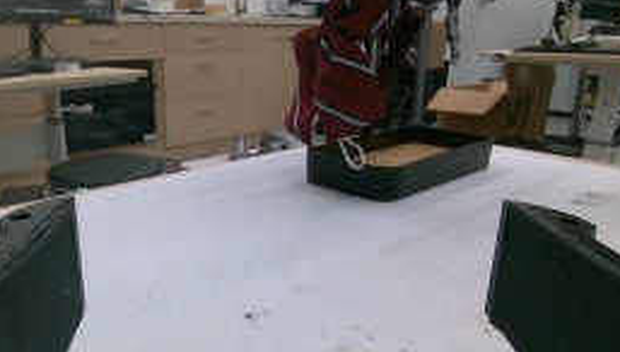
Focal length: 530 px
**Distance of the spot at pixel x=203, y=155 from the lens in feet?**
10.6 feet.

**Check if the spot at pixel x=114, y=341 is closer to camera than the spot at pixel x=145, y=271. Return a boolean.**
True

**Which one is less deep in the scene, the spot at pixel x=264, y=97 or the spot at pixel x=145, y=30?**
The spot at pixel x=145, y=30.

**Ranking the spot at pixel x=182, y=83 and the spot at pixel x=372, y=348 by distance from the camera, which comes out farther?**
The spot at pixel x=182, y=83.

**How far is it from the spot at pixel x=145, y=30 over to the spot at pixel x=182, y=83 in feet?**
1.2 feet.

